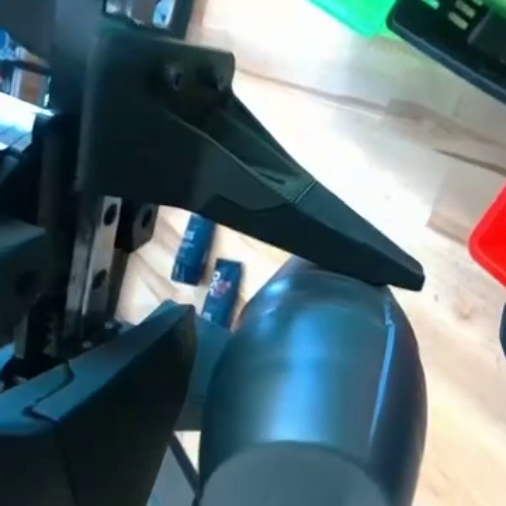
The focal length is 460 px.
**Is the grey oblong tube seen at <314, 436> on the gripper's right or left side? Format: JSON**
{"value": "left"}

